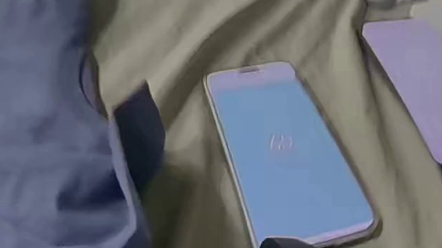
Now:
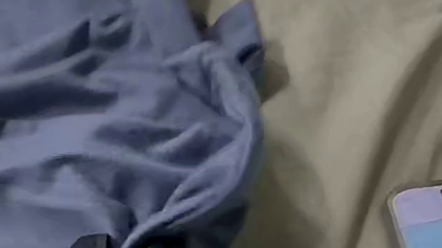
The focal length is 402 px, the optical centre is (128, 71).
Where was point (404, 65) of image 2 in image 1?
[231, 16]
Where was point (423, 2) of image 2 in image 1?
out of view
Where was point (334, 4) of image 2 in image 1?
out of view
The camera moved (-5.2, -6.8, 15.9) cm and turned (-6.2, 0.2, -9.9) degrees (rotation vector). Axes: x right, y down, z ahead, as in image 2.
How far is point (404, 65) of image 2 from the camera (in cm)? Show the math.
Same point in image 1: (231, 16)
Lens distortion: too large to triangulate
Estimated depth: about 19.4 cm
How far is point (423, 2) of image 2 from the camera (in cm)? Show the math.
Same point in image 1: out of view, so can't triangulate
Estimated depth: about 25.3 cm
